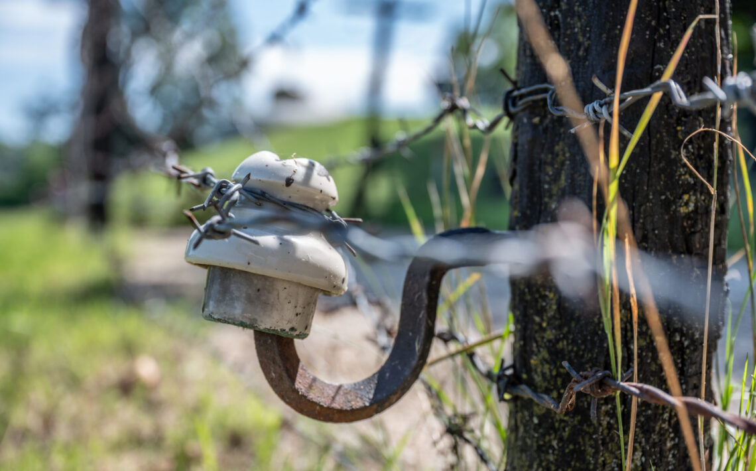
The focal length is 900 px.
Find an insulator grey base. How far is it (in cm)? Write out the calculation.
Position in the image: (259, 302)
Edges: (205, 290), (314, 314)
Size in the image = sqrt((314 - 205)^2 + (314 - 290)^2) = 112 px
True size ≈ 5.2 cm
Distance = focal length * true size / size in the image = 900 * 5.2 / 112 = 41.8 cm
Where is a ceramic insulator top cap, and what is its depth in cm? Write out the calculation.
Position in the image: (290, 179)
Edges: (239, 164), (338, 194)
Size in the image = sqrt((338 - 239)^2 + (194 - 164)^2) = 103 px
True size ≈ 4.9 cm
Distance = focal length * true size / size in the image = 900 * 4.9 / 103 = 42.8 cm
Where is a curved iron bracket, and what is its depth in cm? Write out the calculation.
Position in the image: (404, 343)
Edges: (296, 409), (504, 232)
Size in the image = sqrt((504 - 296)^2 + (409 - 232)^2) = 273 px
True size ≈ 13.6 cm
Distance = focal length * true size / size in the image = 900 * 13.6 / 273 = 44.8 cm
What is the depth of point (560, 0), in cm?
45.5
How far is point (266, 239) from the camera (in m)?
0.399
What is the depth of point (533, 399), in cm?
46.4
